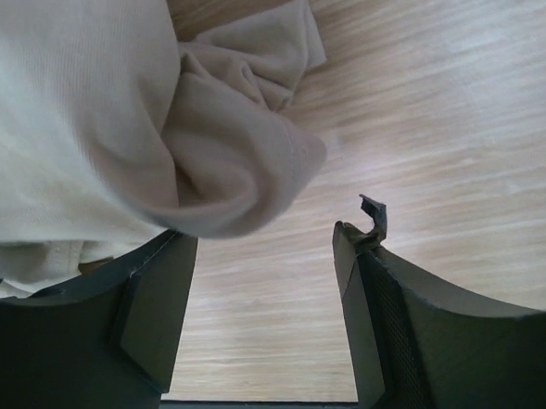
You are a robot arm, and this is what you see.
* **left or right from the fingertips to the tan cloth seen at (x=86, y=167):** Left
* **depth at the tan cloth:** 96 millimetres
